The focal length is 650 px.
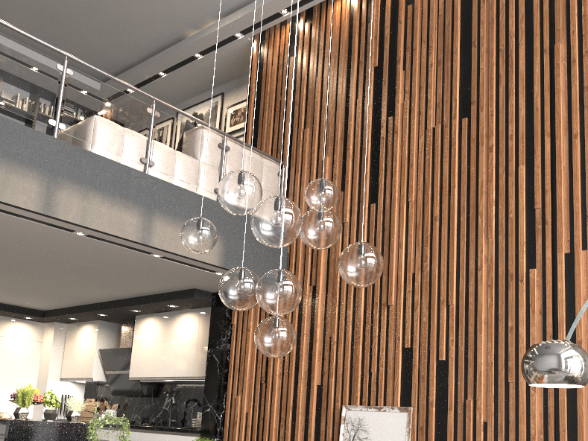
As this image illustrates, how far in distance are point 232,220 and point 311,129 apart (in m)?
1.46

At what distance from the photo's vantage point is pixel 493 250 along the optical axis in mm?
5200

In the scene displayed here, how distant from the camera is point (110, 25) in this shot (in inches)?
333

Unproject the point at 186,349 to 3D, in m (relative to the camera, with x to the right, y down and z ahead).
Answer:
(-1.26, 1.51, 7.54)

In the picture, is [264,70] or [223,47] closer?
[264,70]

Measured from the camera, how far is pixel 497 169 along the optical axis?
5.41m

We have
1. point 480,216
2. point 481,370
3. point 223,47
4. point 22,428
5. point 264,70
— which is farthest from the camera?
point 223,47

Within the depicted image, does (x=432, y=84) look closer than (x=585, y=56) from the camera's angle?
No

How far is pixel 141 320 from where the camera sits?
830cm

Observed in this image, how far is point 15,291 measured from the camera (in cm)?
786

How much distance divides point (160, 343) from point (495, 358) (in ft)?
14.4

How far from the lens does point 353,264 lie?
3.29 m

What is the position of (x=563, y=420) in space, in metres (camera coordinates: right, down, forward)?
(1.91, 1.40, 4.43)

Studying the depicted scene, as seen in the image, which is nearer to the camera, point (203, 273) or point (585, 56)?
point (585, 56)

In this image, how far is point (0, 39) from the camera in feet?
16.2

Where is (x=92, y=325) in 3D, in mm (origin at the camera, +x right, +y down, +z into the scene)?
(-2811, 1462, 9047)

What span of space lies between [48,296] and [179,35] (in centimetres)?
364

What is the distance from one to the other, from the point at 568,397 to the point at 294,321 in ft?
9.05

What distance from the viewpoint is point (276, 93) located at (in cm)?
758

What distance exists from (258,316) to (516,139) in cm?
308

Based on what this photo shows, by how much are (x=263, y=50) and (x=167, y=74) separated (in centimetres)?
172

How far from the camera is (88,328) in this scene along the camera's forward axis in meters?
9.10

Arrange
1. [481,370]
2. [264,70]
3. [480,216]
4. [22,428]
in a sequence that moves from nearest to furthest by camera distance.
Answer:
[481,370]
[480,216]
[22,428]
[264,70]
